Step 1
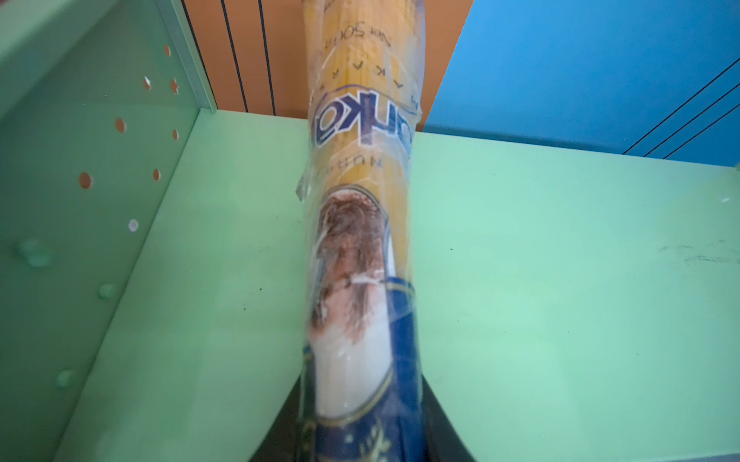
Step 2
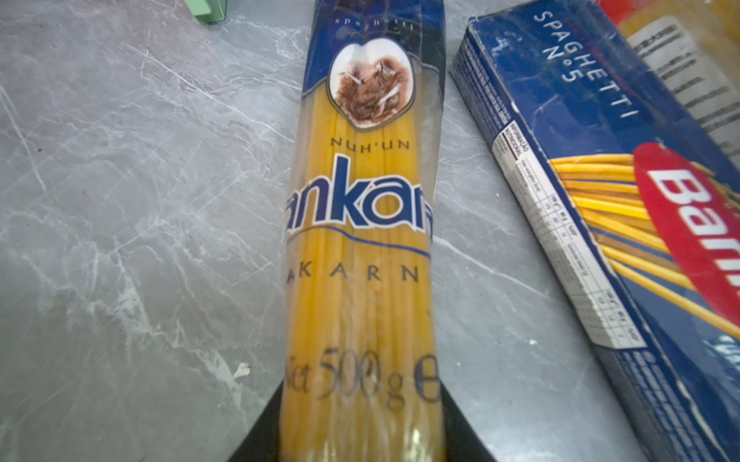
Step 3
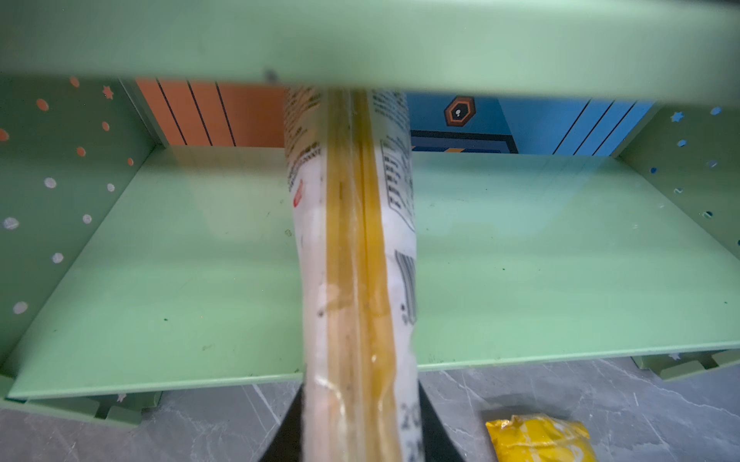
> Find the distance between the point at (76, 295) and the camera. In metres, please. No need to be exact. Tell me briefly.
I'd say 0.15 metres.
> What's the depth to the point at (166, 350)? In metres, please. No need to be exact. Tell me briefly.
Roughly 0.14 metres from the viewpoint.
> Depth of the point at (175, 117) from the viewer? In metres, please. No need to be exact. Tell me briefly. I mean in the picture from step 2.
The depth is 0.17 metres.
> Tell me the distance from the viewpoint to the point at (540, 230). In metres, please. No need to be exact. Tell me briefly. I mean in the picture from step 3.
0.22 metres or so.
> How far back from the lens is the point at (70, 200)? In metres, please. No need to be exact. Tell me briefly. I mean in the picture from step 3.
Its depth is about 0.17 metres.
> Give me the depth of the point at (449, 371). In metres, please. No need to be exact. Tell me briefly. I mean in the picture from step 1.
0.12 metres.
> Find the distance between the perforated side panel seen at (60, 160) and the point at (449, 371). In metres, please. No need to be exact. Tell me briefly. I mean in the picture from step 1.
Roughly 0.17 metres.
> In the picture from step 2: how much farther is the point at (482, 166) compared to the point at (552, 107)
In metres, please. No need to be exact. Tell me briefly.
The point at (482, 166) sits 0.03 metres further back.
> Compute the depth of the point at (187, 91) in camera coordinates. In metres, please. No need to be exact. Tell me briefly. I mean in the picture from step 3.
The depth is 0.35 metres.
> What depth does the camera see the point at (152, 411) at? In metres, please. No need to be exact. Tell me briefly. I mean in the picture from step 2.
Looks like 0.12 metres.
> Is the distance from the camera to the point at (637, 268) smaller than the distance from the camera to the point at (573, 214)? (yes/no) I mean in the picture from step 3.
Yes
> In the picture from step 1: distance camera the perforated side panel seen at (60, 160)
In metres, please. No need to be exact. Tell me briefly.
That's 0.09 metres.
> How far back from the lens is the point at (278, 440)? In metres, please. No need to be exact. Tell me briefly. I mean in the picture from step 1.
Close to 0.06 metres.
